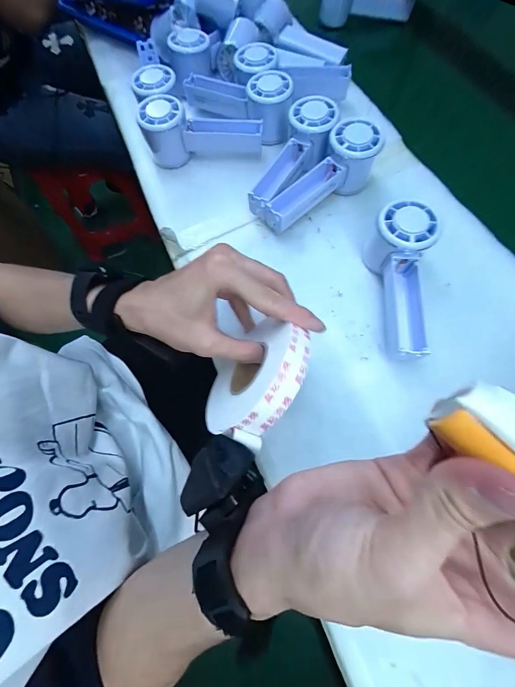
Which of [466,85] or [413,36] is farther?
[466,85]

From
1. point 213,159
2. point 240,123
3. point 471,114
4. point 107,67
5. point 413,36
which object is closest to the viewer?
point 240,123

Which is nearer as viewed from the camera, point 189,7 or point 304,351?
point 304,351

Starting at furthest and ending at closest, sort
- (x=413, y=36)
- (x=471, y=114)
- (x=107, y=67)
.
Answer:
(x=471, y=114), (x=413, y=36), (x=107, y=67)

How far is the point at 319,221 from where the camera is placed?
33.3 cm

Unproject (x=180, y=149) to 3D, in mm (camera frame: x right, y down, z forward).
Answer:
(-102, -260, 364)

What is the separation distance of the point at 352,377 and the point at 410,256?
12.7 centimetres

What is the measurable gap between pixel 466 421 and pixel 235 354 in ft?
0.49

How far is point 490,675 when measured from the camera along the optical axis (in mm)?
220

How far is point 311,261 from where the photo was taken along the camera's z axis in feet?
1.05

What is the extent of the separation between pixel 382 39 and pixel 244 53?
1.269 feet

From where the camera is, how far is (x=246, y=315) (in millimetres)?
261

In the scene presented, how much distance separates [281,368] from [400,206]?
0.697 feet

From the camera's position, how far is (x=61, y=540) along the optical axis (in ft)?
0.71

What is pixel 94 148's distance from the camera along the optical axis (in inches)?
29.19

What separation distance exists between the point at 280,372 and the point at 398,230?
0.19 meters

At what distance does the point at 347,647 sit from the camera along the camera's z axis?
0.23 m

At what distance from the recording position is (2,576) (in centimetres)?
17.6

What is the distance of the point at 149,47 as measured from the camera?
1.347ft

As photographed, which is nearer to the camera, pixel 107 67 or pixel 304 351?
pixel 304 351

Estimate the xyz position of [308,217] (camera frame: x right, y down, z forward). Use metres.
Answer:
(0.061, -0.156, 0.341)

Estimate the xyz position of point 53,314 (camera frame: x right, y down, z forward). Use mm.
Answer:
(-200, -30, 273)

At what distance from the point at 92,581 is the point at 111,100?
0.61 meters
